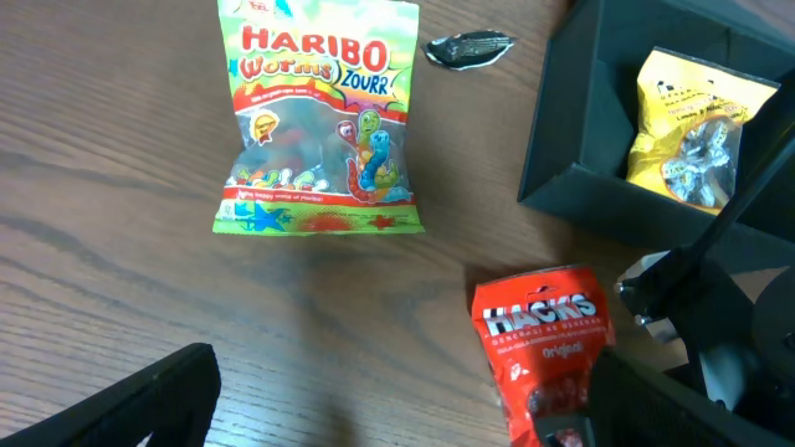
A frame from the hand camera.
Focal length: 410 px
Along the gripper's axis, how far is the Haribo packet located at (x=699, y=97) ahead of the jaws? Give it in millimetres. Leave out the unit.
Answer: 290
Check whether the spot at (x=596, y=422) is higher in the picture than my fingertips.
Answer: no
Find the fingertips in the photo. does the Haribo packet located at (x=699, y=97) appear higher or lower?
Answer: higher
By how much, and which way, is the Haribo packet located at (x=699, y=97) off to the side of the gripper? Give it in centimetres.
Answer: right: 26.0
